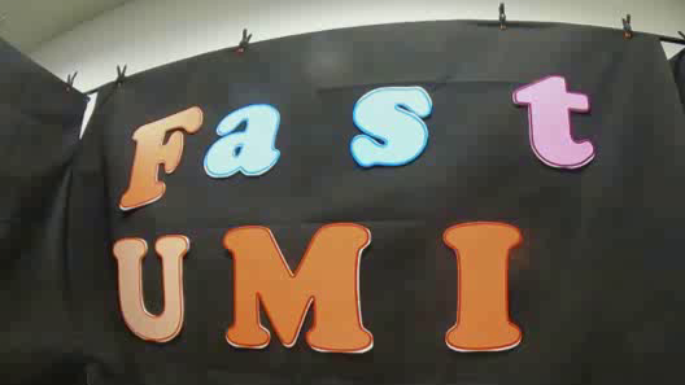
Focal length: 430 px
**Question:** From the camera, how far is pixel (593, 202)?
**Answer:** 30.2in.

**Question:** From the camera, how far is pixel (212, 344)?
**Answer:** 34.9in.

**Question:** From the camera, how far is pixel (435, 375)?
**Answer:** 28.8in.

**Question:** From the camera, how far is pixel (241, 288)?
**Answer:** 35.5in.

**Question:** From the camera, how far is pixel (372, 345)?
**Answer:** 30.9in.

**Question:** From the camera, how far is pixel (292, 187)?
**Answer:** 37.8in.

